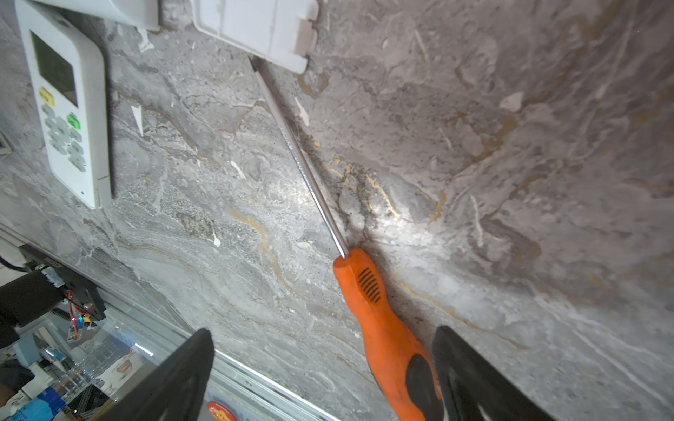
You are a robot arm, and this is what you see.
Check whether the end effector's approach axis comes within 1.9 centimetres of the screwdriver at (379, 317).
no
Could you tell me the side and height adjustment to line the gripper up with the loose cover at (255, 29) in cm? Digits only. Positive means right and down.
-2.7, -10.6
How far to go forward till I'm level with the loose cover at (255, 29) in cm? Digits only.
6.3
